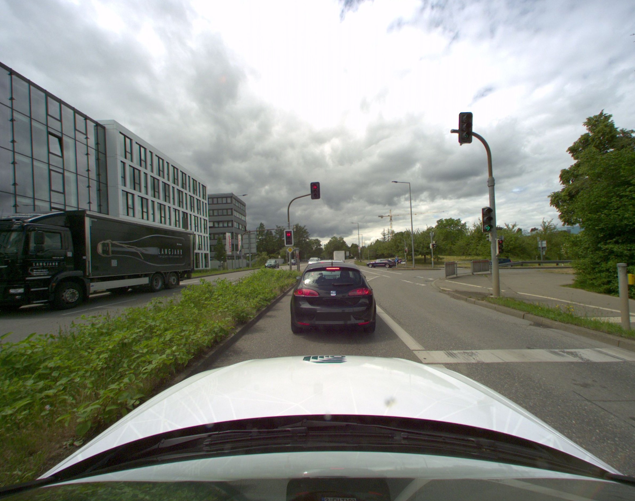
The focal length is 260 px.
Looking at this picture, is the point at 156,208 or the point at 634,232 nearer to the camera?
the point at 634,232

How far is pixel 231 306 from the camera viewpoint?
577 centimetres

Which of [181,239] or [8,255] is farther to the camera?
[181,239]

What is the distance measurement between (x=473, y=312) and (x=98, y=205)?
39.1 metres

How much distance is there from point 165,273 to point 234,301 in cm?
1007

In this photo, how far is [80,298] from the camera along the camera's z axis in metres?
9.31

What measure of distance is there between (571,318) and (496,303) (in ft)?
6.95

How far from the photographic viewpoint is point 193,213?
4969 cm

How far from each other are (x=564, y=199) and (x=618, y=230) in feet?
41.7

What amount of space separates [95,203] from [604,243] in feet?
143

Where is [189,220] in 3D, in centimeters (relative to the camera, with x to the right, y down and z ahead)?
(-2345, -542, 4830)

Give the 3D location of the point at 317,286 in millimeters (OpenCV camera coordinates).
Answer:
(8, 662, 4839)

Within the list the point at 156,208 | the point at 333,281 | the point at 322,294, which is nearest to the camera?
the point at 322,294

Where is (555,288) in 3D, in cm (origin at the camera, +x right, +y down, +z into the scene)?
(1057, 167, 1134)

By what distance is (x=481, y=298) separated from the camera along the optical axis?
8.20 m

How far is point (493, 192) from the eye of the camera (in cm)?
874

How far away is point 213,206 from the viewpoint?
7394cm

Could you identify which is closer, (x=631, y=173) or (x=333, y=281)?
(x=333, y=281)

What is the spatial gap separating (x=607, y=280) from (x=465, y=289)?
5436 millimetres

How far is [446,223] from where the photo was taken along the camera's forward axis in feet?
203

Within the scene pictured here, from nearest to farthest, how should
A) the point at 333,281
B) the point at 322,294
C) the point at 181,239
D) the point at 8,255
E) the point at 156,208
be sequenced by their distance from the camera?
the point at 322,294
the point at 333,281
the point at 8,255
the point at 181,239
the point at 156,208

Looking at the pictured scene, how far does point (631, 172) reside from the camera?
8.81 meters

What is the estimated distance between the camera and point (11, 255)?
8298 millimetres
